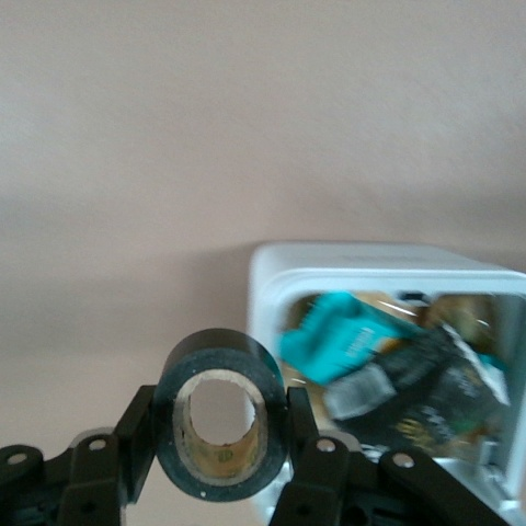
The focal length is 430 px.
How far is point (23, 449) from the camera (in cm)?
11.1
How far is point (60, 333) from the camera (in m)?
0.320
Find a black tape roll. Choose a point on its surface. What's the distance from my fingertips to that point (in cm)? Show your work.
Where the fingertips would meet: at (222, 428), depth ≈ 16.4 cm
Black tape roll: at (229, 471), depth ≈ 14.6 cm
Forward = object depth - fingertip depth = 14.6 - 16.4 = -1.8 cm
Right of the fingertips ≈ 0.4 cm
Down from the fingertips ≈ 0.8 cm
Straight-line distance = √(forward² + right² + down²) = √((-1.8)² + 0.4² + 0.8²) = 2.0 cm
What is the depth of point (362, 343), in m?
0.216
